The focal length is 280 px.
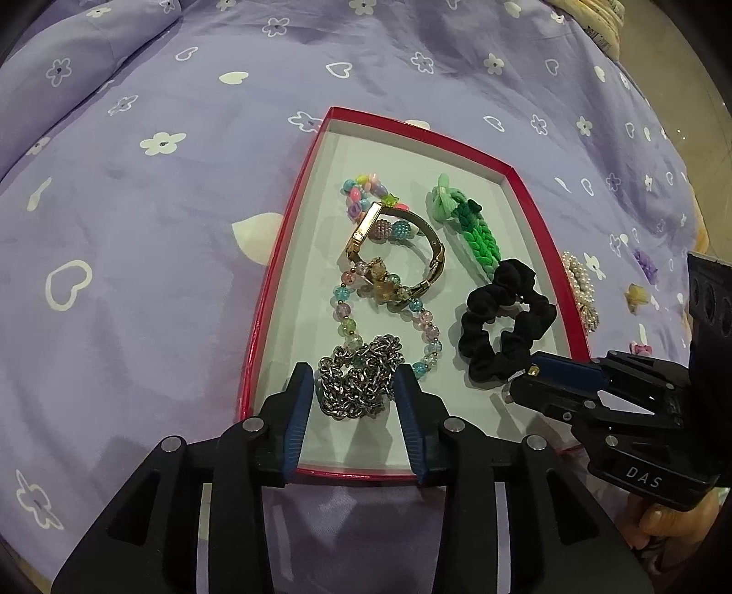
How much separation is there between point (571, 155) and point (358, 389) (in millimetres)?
587

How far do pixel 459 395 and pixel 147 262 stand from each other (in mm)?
194

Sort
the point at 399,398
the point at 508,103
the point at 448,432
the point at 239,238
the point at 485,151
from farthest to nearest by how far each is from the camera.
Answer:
1. the point at 508,103
2. the point at 485,151
3. the point at 239,238
4. the point at 399,398
5. the point at 448,432

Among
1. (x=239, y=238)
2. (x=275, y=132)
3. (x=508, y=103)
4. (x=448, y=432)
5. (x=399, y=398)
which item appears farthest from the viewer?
(x=508, y=103)

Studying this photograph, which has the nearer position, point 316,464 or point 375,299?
point 316,464

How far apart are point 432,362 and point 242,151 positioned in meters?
0.208

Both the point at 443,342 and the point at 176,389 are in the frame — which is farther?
the point at 443,342

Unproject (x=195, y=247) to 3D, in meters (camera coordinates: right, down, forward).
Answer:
(-0.092, -0.031, 0.145)

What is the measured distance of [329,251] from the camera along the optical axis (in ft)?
0.554

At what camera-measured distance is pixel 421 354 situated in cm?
15.0

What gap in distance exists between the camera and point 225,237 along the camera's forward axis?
0.153 meters

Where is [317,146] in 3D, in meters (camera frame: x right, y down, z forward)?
(-0.028, -0.121, 0.196)

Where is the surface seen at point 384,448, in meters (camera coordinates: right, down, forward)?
(0.015, 0.071, 0.122)

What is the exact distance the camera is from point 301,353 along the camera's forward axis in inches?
5.29

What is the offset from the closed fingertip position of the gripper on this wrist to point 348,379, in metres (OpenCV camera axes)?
(-0.002, 0.003, 0.000)

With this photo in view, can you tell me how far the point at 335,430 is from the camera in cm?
12.1

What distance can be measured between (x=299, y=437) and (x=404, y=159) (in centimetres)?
25.2

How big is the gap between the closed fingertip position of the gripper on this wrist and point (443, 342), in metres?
0.060

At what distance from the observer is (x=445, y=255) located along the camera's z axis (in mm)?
193

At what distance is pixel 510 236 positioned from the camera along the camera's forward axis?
23.1 cm

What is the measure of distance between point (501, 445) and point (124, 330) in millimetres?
169

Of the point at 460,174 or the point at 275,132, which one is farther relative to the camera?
the point at 460,174

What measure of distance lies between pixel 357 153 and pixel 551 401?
243mm

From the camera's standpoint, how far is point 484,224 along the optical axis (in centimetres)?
19.9

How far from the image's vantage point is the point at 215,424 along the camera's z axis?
10.4cm

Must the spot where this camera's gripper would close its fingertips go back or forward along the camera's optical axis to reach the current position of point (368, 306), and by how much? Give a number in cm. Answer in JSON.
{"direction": "forward", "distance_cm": 2.6}

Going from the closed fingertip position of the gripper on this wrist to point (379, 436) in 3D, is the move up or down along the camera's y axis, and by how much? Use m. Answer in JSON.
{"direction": "down", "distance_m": 0.030}
